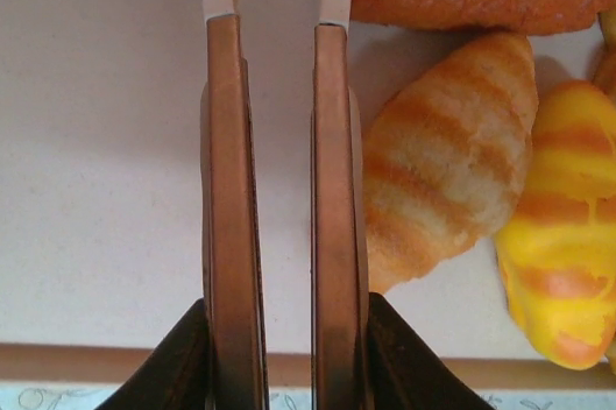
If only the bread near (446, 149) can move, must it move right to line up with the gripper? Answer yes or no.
no
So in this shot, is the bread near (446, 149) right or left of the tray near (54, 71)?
right
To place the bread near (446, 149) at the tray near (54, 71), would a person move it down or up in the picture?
up
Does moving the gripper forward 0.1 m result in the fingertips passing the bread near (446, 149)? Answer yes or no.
yes
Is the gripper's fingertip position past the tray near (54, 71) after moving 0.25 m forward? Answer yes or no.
yes
